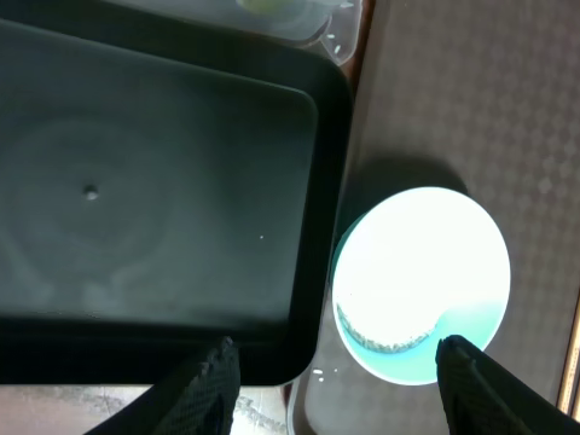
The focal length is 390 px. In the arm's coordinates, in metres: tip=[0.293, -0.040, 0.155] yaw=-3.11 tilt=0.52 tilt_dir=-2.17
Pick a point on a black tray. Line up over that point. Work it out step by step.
Black tray: pixel (148, 128)
Going straight down, the gripper lands at: (252, 260)
Offset right in the image ≈ -0.060 m
Offset up in the image ≈ 0.080 m
Image right, in the arm's axes = (cos(yaw), sin(yaw)) = (cos(-3.11), sin(-3.11)) = (-1.000, -0.032)
Image up, in the arm's axes = (-sin(yaw), cos(yaw)) = (0.032, -1.000)
Move = offset right × image right + offset up × image up = -0.060 × (-1.000, -0.032) + 0.080 × (0.032, -1.000) = (0.063, -0.078) m
New position = tip + move = (0.293, -0.040) + (0.063, -0.078) = (0.356, -0.118) m
Length of the move = √(0.063² + (-0.078)²) = 0.100 m
Lined up to begin with (within 0.02 m)? 0.100 ≥ 0.02, so no
